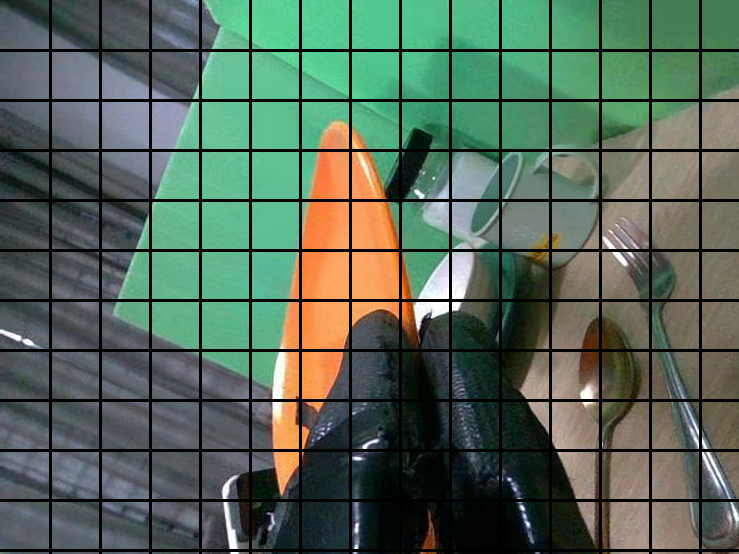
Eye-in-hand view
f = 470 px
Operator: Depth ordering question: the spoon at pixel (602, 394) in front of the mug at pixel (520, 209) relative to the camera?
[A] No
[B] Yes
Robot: [B]
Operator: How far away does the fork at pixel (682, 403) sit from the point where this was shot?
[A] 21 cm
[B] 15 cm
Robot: [A]
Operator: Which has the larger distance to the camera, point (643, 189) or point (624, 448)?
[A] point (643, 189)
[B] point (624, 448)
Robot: [A]
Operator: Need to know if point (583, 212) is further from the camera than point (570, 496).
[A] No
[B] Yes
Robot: [B]
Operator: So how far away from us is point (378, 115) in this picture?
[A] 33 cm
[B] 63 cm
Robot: [B]
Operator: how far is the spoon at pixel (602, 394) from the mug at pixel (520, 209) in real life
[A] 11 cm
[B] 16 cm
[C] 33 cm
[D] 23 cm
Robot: [B]
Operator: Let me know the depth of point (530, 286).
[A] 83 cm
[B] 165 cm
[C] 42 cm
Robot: [C]
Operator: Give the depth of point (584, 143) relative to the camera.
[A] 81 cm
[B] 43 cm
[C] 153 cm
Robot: [B]
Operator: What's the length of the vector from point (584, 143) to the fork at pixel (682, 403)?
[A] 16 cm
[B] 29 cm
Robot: [B]
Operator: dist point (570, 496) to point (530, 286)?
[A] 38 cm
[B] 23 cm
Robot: [A]
